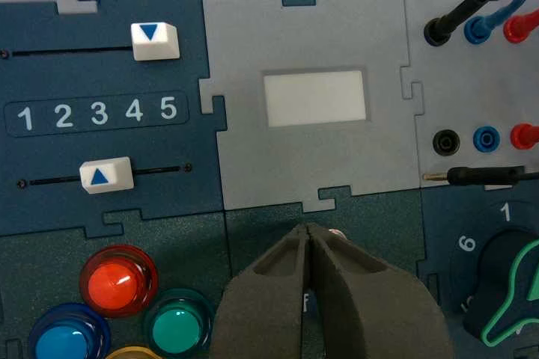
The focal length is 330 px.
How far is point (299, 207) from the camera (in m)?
0.16
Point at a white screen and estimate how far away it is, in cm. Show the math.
Position in the image: (314, 98)
Edges: (266, 101), (363, 93)
Span in the image = √((363 − 266)² + (101 − 93)²) = 97 px
Physical span ≈ 4.8 cm
Depth = focal length × physical span ÷ span in the image = 330 × 4.8 ÷ 97 = 16.3 cm
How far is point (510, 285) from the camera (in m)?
0.15
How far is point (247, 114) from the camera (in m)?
0.15
